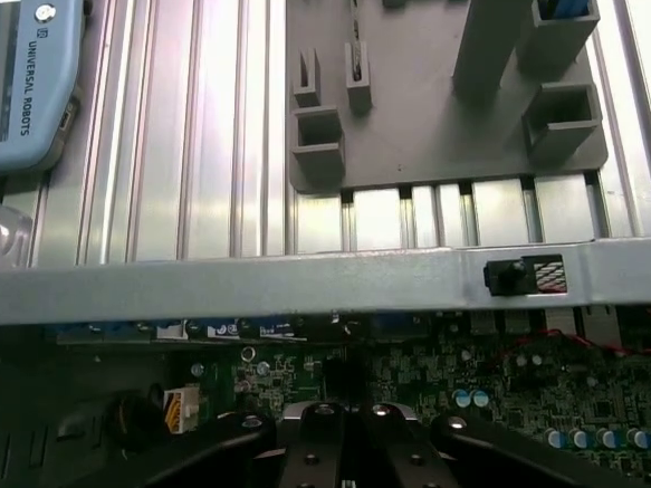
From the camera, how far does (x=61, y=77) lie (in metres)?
0.327

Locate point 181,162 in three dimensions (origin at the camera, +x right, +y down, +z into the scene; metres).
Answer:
(-0.108, -0.061, 0.328)

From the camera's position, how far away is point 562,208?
0.928 ft

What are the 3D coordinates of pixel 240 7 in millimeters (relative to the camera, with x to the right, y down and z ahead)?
(-70, -196, 358)

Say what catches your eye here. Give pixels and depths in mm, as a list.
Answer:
- green motherboard (547, 385): 240 mm
- light blue-grey control pendant (22, 67): 333 mm

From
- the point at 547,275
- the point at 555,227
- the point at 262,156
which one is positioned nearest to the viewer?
the point at 547,275

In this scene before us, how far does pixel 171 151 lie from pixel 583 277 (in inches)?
11.71

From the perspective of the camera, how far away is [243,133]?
1.077ft

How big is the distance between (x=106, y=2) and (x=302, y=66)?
207mm

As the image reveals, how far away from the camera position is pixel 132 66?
1.170 ft

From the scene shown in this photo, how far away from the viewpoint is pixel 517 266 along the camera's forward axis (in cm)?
10.4

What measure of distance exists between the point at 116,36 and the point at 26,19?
0.066m

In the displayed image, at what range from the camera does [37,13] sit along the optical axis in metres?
0.342

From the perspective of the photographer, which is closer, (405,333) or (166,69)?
(405,333)

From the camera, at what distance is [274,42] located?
1.128 feet

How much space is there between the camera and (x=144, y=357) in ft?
0.801

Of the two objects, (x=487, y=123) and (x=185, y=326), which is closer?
(x=185, y=326)

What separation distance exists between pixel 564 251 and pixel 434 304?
0.036 metres
